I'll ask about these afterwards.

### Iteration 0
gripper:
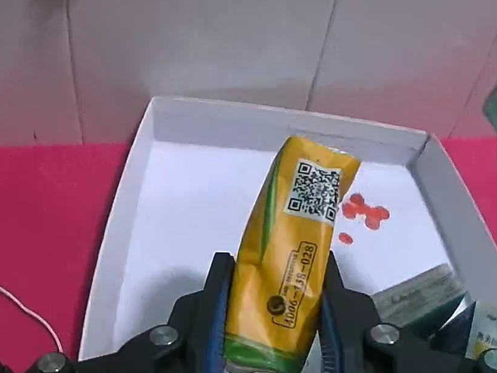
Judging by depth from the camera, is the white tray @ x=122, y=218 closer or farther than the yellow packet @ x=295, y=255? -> farther
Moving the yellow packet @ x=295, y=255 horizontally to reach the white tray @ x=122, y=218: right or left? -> left

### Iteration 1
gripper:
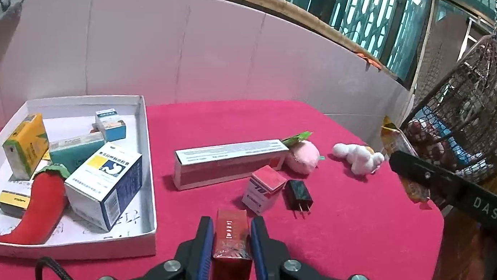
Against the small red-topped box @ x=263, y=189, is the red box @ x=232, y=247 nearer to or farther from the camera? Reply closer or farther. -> closer
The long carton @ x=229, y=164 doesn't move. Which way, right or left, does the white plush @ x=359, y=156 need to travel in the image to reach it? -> left
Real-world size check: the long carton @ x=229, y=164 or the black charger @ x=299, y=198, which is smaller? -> black charger
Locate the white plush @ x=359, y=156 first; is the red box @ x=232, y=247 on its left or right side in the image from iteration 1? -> left
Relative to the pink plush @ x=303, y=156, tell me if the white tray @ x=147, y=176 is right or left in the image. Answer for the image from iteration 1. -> left
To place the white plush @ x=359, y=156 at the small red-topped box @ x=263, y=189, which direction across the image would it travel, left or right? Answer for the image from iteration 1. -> left
